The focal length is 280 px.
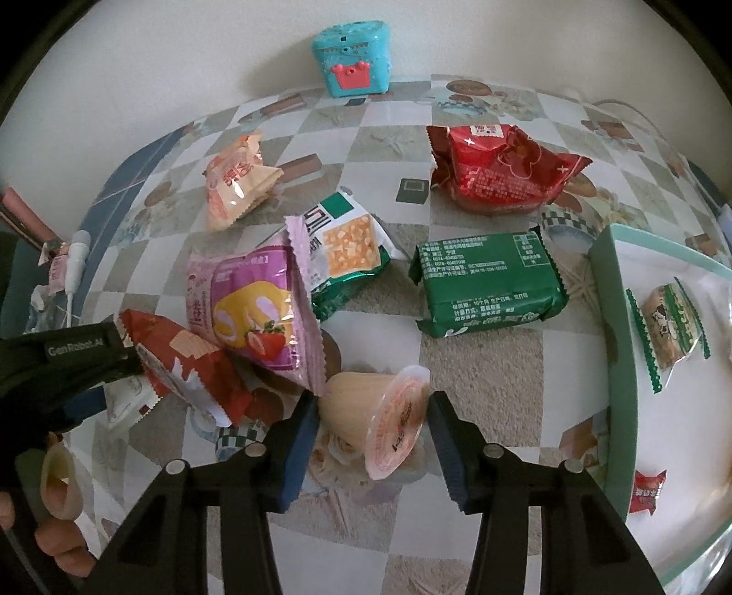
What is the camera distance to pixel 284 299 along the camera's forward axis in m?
0.100

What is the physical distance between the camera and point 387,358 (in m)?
0.139

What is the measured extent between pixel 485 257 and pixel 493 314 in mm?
28

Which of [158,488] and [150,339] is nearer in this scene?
[158,488]

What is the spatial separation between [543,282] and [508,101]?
0.850ft

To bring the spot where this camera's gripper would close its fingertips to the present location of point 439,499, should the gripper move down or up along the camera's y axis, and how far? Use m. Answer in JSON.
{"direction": "down", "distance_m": 0.046}

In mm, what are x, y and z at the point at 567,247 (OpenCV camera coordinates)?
(127, -49, 146)

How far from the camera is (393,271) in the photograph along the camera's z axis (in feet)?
0.510

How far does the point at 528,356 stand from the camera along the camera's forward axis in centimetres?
12.8

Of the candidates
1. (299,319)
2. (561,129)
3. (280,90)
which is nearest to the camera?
(299,319)

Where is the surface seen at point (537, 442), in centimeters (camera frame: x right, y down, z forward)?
(8.2, 5.9, 11.2)

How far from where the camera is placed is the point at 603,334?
123mm

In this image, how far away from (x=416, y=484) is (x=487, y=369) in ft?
0.215

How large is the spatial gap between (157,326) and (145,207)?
246 mm

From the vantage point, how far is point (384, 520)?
4.35 inches

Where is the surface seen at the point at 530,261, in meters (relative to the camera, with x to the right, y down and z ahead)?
(0.078, -0.030, 0.120)

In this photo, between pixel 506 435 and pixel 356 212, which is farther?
pixel 356 212

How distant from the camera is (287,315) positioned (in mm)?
100

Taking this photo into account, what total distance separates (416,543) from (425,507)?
0.021 meters

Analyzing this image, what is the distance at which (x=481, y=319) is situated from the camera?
0.120 metres

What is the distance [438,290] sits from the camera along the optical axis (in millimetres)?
119

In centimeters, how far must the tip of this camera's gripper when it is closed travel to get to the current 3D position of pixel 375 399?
3.9

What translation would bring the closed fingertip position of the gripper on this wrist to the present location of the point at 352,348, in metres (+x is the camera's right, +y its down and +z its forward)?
(-0.011, -0.023, 0.014)

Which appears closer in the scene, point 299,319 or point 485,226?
point 299,319

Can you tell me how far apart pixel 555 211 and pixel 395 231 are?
11.8 centimetres

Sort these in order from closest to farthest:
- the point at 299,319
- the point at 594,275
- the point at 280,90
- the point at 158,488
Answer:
the point at 158,488 < the point at 299,319 < the point at 594,275 < the point at 280,90

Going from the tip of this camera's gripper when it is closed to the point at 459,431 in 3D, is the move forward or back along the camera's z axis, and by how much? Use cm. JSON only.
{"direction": "back", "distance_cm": 4.7}
